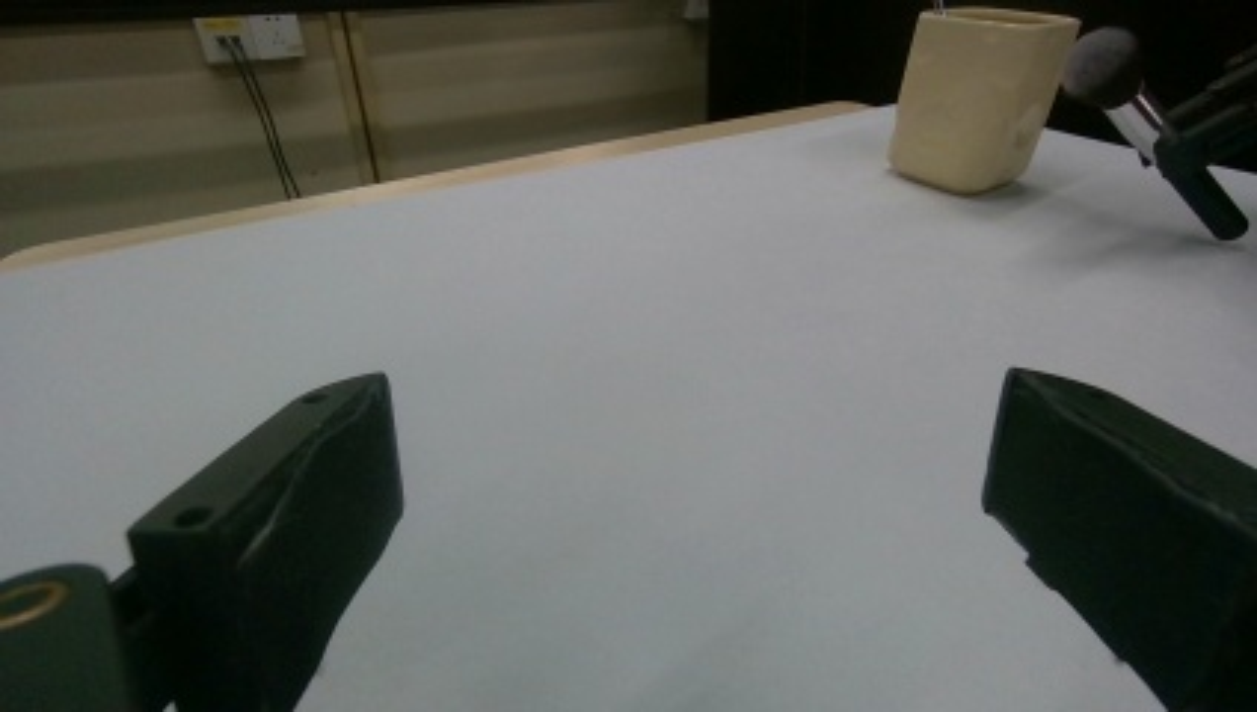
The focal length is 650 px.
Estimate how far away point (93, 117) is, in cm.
110.0
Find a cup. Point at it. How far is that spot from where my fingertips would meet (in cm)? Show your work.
Where the fingertips would meet: pixel (684, 399), depth: about 11.4 cm
Cup: pixel (988, 51), depth: about 39.7 cm
Forward = object depth - fingertip depth = 39.7 - 11.4 = 28.3 cm
Right of the fingertips: about 21.4 cm
Down from the fingertips: about -19.7 cm
Straight-line distance = sqrt(forward^2 + right^2 + down^2) = sqrt(28.3^2 + 21.4^2 + (-19.7)^2) = 40.6 cm
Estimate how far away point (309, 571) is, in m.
0.072
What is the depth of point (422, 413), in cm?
24.6
